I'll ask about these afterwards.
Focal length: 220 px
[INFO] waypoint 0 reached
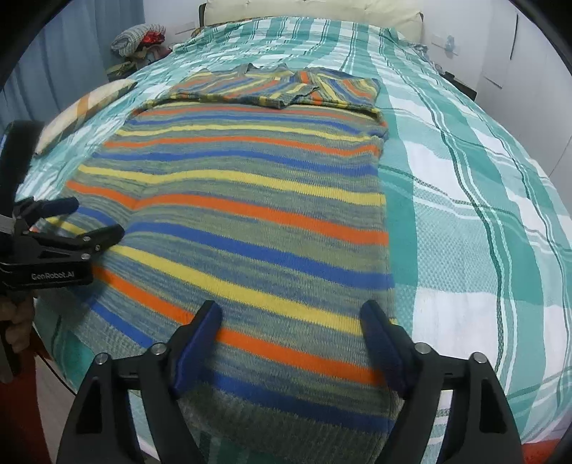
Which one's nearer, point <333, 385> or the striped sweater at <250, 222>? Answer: Point <333, 385>, it seems.
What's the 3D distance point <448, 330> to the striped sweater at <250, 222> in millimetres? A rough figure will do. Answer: Best guess: 133 millimetres.
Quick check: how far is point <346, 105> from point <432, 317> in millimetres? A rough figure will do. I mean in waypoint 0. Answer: That's roughly 246 millimetres.
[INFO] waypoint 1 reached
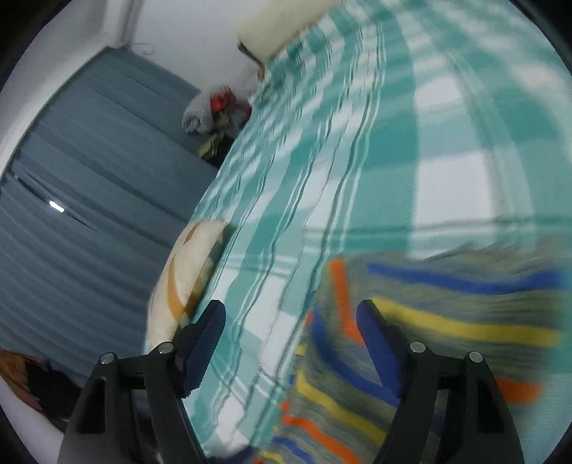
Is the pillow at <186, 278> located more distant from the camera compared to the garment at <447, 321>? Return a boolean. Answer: True
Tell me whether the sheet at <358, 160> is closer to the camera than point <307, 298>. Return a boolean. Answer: False
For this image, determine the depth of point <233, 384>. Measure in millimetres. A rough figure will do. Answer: Estimated at 239 millimetres.
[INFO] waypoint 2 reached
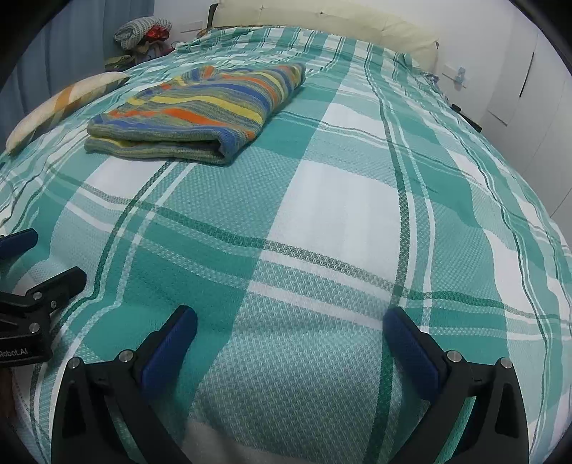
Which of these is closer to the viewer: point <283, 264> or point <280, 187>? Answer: Closer: point <283, 264>
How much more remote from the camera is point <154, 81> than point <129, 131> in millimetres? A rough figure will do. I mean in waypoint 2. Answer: 158 millimetres, approximately.
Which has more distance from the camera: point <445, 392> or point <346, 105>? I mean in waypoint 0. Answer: Point <346, 105> is deeper.
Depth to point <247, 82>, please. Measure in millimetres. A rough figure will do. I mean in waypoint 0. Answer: Estimated at 290 millimetres.
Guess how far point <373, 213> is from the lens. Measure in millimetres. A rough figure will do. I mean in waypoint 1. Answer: Roughly 212 millimetres.
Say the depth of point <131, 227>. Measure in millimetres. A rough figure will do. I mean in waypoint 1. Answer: It's roughly 1350 millimetres from the lens.
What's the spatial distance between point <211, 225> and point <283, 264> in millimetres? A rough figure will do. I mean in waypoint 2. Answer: Roughly 40 millimetres.
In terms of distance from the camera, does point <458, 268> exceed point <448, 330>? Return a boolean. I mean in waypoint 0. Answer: True
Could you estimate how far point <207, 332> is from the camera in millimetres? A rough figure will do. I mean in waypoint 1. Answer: Somewhere near 84 millimetres.
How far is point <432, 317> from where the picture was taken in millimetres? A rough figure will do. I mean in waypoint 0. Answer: Depth: 98 millimetres.
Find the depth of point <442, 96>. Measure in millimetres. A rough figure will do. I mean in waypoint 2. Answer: Depth: 880 millimetres.
